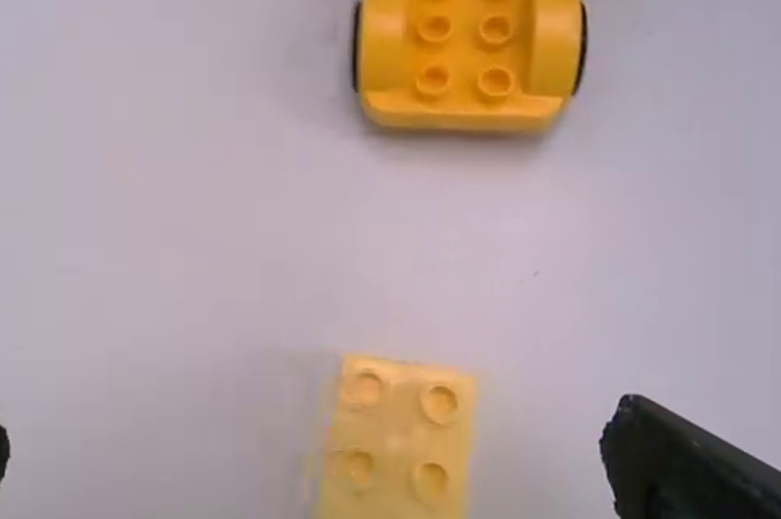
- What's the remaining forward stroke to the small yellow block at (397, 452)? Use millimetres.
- 29mm
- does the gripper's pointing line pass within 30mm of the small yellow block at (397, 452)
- nope
